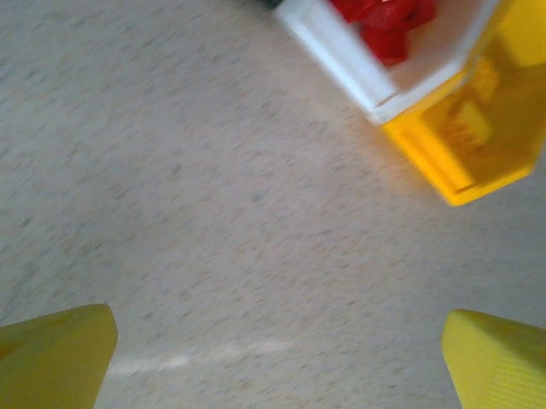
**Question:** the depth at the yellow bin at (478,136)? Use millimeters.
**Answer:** Close to 320 mm.

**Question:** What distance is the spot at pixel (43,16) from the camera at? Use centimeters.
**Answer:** Approximately 19.5 cm.

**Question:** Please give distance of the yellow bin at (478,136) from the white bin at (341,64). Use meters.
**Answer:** ~0.174 m

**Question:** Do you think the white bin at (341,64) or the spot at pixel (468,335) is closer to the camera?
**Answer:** It's the spot at pixel (468,335).

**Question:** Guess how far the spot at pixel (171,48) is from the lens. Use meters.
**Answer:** About 0.226 m from the camera.

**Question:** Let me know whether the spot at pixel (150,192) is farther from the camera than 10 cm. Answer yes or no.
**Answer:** yes

